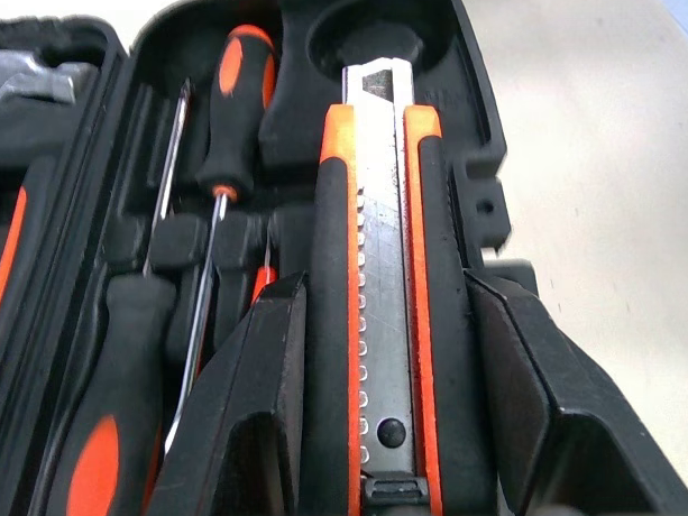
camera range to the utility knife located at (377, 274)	9.7 cm
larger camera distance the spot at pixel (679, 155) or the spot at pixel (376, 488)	the spot at pixel (679, 155)
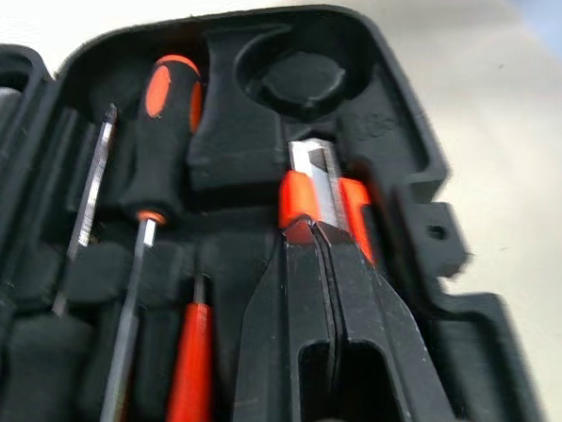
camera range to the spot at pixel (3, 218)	12.1 cm
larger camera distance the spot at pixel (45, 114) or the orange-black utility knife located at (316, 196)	the spot at pixel (45, 114)
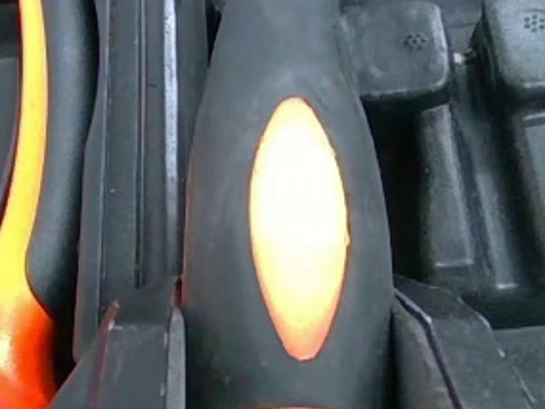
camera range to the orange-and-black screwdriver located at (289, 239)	8.2 cm
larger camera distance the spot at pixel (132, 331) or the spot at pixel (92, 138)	the spot at pixel (92, 138)
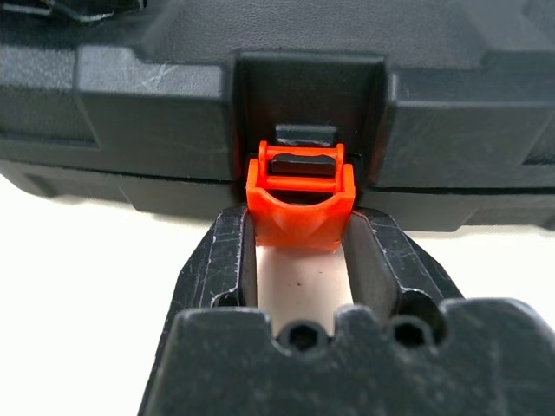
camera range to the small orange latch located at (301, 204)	9.9 cm
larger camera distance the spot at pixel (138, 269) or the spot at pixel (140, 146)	the spot at pixel (138, 269)
